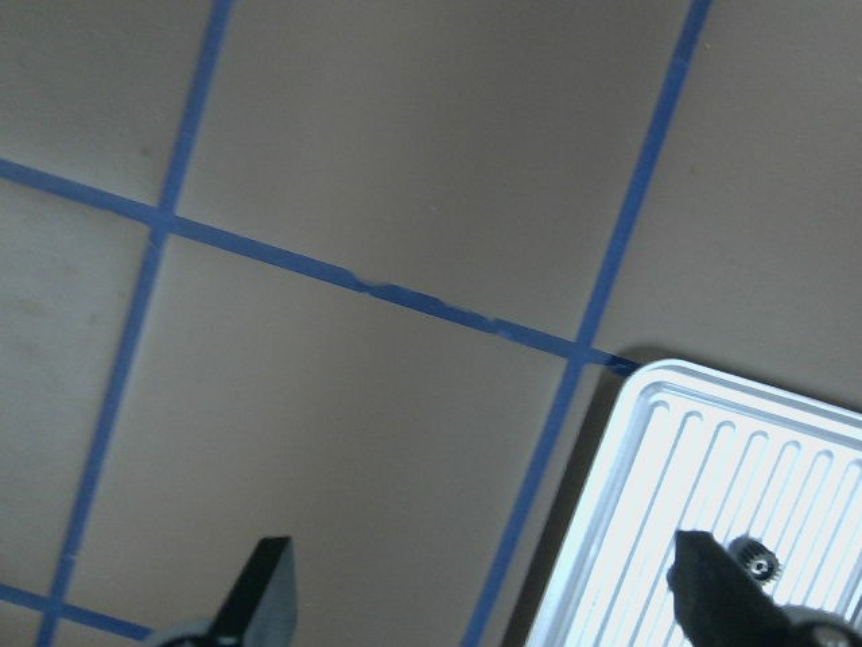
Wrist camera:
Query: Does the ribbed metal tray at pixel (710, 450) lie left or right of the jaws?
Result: Right
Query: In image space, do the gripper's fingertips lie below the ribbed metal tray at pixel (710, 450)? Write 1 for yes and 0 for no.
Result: 1
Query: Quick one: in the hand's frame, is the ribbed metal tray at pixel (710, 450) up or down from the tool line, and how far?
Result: Down 3.9 cm
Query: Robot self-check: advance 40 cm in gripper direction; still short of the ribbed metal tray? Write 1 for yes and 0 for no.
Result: 0
